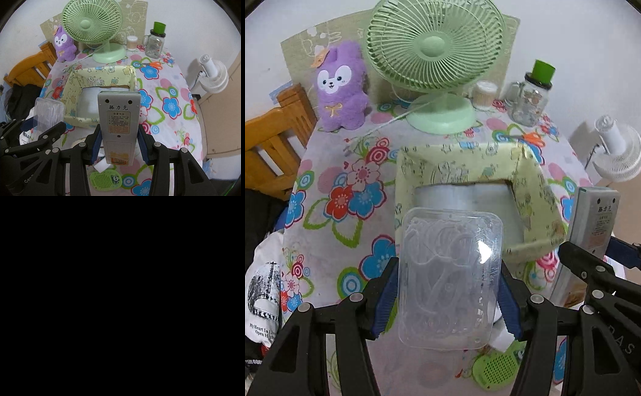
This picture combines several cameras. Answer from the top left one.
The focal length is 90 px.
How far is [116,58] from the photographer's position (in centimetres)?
39.5

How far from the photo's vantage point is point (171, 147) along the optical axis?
23.3cm

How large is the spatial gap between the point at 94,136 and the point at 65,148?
0.801 ft

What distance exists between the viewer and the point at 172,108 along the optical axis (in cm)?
29.0

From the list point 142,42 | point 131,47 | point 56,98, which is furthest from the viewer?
point 142,42

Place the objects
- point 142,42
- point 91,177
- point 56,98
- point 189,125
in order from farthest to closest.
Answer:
point 142,42
point 56,98
point 189,125
point 91,177

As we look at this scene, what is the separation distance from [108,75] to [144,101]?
0.145 meters

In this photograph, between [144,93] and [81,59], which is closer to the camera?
[144,93]

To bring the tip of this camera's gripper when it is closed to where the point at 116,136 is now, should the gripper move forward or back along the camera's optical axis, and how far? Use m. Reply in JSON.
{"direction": "back", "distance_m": 0.024}

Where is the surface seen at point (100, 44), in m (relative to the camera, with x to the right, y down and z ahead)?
(-0.112, -0.352, 0.468)

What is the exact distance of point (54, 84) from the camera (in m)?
0.363

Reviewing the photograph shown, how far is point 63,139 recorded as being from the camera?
257 mm

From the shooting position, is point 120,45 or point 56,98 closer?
point 56,98

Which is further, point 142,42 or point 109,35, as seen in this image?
point 142,42

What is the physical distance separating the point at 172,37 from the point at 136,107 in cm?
59.3

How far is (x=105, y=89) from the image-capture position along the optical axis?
322 mm

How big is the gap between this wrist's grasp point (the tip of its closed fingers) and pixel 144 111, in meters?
0.179

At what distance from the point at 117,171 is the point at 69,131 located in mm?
198

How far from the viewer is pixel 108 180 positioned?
0.196 metres

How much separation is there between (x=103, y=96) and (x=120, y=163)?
4.24 inches

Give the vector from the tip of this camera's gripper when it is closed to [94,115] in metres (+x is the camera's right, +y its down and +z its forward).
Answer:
(-0.079, 0.001, 0.153)

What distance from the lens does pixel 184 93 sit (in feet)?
1.034

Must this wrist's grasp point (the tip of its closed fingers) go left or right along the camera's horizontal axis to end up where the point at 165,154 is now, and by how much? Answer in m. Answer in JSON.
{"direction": "right", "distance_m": 0.036}

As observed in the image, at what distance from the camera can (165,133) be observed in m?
0.254

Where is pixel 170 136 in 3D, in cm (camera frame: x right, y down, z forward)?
(16.0, 10.5, 24.9)

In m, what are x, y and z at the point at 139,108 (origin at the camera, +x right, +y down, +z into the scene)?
(0.019, 0.005, 0.092)

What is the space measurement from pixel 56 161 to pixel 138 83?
33.5cm
